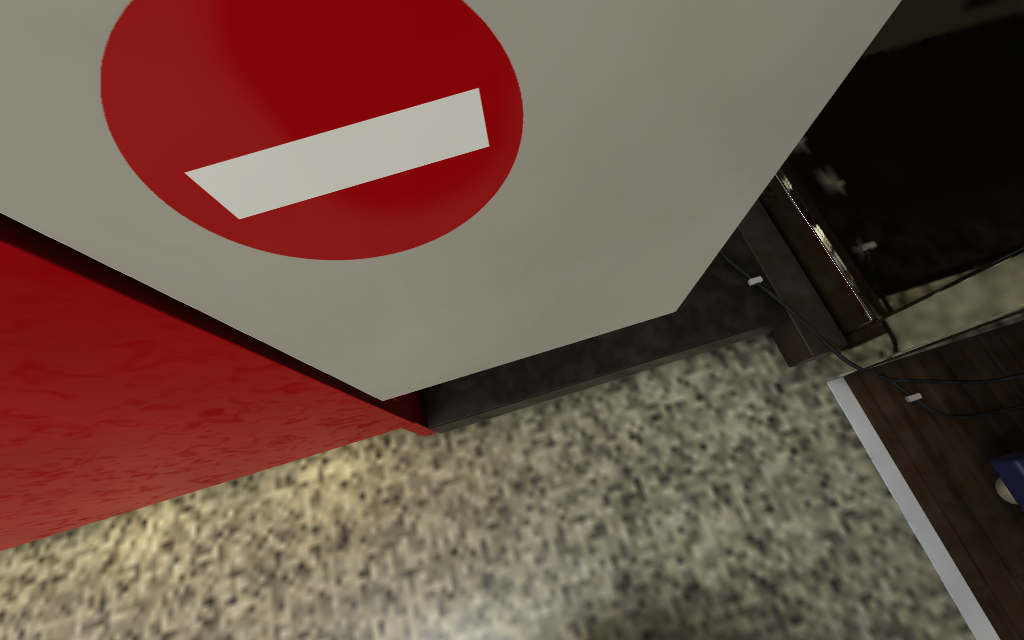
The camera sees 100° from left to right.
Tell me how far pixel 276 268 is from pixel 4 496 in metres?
0.574

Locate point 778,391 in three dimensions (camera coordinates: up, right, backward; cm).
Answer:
(-15.4, 57.3, -91.9)

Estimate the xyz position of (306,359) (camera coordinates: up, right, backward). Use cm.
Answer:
(-3.9, -20.0, -41.7)

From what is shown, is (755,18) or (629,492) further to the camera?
(629,492)

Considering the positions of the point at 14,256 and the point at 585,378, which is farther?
the point at 585,378

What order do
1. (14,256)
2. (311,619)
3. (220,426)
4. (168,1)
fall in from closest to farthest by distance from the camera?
1. (168,1)
2. (14,256)
3. (220,426)
4. (311,619)

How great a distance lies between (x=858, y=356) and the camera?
0.840m

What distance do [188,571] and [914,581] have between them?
55.63 inches

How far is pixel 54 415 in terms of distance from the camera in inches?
14.41

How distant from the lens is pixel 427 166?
0.770ft

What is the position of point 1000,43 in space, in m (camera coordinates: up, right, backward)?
(0.328, 0.580, -0.508)

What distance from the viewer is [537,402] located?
3.067ft

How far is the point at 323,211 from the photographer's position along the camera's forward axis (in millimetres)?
243

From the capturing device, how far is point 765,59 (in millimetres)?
235

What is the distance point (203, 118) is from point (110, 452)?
0.506 m

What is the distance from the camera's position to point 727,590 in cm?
80.0

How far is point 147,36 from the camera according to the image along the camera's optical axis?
14.6 cm

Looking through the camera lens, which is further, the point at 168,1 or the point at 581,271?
the point at 581,271

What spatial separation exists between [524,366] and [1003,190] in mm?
741

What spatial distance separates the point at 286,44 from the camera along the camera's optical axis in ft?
0.525

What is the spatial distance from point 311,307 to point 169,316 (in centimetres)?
8.7

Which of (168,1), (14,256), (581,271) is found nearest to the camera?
(168,1)

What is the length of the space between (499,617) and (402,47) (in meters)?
0.933
